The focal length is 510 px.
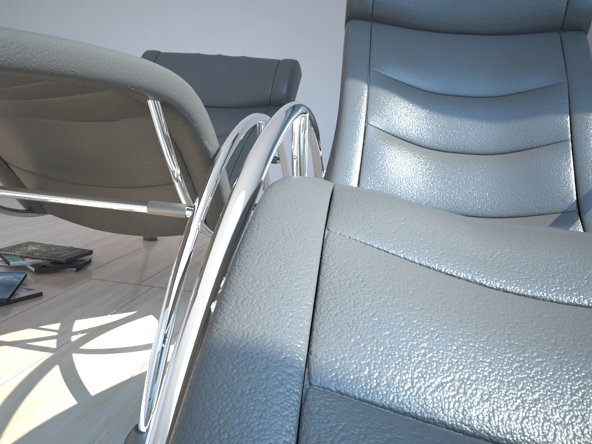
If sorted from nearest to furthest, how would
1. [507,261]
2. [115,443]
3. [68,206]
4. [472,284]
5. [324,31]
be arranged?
[472,284], [507,261], [115,443], [68,206], [324,31]

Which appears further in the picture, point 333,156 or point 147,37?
point 147,37

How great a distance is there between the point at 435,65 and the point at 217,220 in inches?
30.8

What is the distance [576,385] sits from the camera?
13.8 inches

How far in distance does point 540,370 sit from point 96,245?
95.9 inches

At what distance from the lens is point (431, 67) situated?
1491 millimetres

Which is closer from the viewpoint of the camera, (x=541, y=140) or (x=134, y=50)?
(x=541, y=140)

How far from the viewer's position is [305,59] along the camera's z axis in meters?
3.99

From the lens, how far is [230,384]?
310 millimetres

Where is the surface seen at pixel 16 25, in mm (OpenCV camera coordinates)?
(-2341, -1648, 4293)

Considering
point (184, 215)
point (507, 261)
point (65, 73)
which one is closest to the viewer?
point (507, 261)

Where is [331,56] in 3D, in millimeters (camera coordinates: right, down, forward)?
(274, -1277, 3954)

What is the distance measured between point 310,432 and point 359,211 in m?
0.27

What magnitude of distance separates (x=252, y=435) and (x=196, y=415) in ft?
0.12

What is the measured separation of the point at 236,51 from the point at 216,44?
6.9 inches

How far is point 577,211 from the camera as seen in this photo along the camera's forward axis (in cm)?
121

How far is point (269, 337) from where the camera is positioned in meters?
0.34

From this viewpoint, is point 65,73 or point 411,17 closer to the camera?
point 65,73

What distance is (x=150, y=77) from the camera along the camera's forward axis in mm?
893

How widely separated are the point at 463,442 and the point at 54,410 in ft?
3.29

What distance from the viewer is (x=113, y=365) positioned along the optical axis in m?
1.28

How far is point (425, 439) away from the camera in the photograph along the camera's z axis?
30cm

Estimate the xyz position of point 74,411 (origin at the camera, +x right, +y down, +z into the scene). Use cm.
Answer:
(-46, 39, 107)
